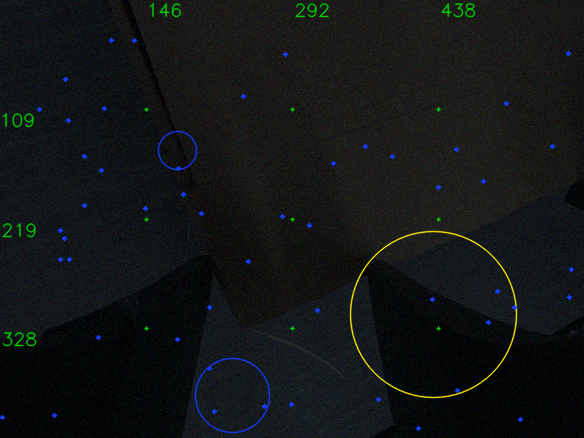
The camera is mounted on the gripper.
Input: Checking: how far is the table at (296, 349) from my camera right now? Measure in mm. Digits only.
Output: 238
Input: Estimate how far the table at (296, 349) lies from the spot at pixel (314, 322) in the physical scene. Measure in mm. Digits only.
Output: 21
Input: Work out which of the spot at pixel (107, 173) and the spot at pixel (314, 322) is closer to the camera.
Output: spot at pixel (107, 173)
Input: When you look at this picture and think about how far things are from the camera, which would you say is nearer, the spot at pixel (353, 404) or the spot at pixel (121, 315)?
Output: spot at pixel (121, 315)
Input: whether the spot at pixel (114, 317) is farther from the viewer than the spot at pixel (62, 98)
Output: No.
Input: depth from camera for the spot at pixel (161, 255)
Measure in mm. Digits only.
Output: 201
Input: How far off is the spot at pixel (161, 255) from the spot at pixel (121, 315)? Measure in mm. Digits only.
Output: 120
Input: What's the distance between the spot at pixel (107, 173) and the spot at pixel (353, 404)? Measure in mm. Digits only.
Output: 226
